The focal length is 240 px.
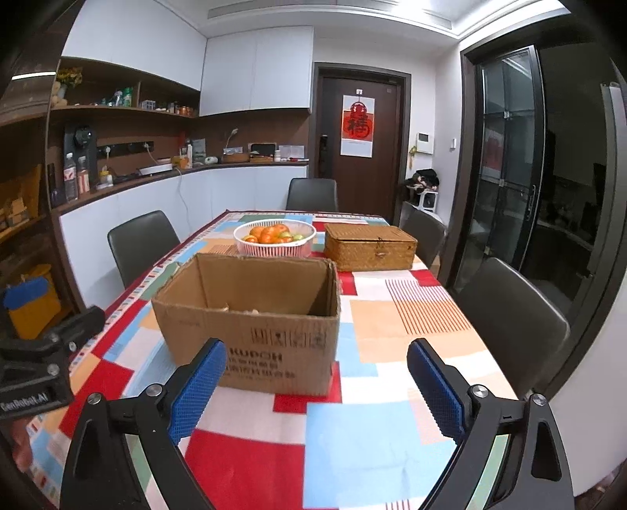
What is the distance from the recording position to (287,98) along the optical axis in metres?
1.627

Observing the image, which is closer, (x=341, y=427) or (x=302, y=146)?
(x=341, y=427)

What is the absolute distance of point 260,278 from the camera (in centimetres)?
38.3

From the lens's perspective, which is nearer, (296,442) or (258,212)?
(296,442)

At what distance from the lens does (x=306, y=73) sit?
4.992ft

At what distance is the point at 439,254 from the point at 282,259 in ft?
6.549

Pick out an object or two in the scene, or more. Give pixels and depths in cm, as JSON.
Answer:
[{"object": "closed wicker chest", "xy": [370, 246], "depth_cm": 64.0}, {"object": "open cardboard box", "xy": [250, 334], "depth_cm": 25.2}, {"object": "patchwork cloth", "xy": [352, 411], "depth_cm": 29.0}]

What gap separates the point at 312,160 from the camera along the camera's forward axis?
215.2 centimetres

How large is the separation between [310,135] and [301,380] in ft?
7.358

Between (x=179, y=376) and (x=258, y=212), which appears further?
(x=258, y=212)

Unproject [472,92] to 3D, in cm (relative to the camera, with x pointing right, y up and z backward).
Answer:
(124.2, 141.3, -122.3)

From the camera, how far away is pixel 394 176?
233.4 cm

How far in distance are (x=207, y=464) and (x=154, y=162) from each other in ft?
7.082

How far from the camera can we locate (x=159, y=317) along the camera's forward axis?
25.1cm

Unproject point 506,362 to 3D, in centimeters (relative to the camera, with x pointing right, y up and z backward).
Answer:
(43.4, -21.1, -39.6)

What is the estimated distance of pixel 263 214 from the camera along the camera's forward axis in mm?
1224

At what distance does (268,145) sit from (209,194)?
0.715m

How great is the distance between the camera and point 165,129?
1.598 metres
